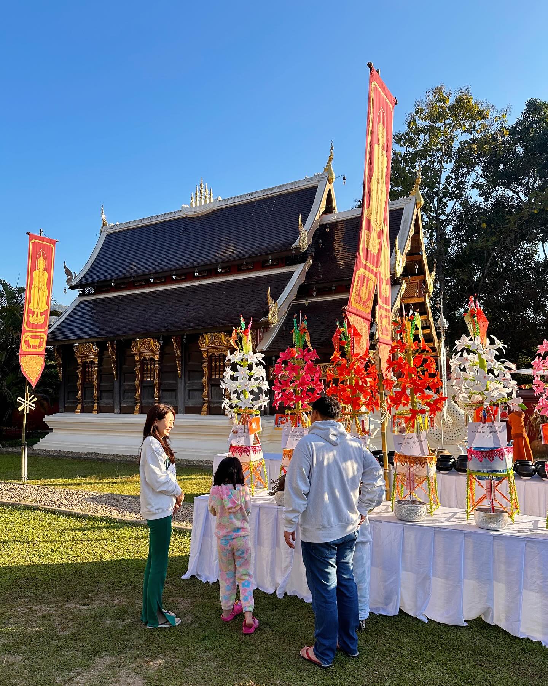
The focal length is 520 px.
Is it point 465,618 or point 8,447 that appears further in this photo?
point 8,447

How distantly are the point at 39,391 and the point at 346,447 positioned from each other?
72.0ft

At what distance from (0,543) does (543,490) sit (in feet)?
20.3

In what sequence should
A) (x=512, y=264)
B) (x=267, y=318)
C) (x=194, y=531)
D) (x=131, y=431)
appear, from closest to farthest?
(x=194, y=531), (x=267, y=318), (x=131, y=431), (x=512, y=264)

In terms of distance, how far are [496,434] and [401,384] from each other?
0.86m

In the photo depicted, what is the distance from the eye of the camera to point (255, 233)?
15.7 m

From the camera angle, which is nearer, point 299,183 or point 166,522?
point 166,522

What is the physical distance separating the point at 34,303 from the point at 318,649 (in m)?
10.8

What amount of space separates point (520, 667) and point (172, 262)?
14.9 metres

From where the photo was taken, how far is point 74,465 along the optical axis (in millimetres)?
12961

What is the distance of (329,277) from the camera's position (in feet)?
45.7

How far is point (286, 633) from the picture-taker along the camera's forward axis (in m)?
3.77

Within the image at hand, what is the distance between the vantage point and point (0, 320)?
19.4m

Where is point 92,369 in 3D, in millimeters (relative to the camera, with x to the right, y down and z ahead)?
(-5685, 817, 16406)

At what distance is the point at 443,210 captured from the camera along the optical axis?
24.5 metres

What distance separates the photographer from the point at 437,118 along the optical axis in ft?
78.9

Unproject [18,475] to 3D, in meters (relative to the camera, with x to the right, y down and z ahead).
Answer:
(-5.58, 2.88, 11.44)

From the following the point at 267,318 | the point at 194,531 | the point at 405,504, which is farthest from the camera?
the point at 267,318

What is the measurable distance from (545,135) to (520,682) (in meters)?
24.8

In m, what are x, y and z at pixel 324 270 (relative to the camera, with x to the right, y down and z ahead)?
(1.38, -1.99, 14.34)

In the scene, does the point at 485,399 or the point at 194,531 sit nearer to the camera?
the point at 485,399

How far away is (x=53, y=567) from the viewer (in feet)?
17.4

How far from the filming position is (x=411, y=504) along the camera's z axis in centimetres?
414
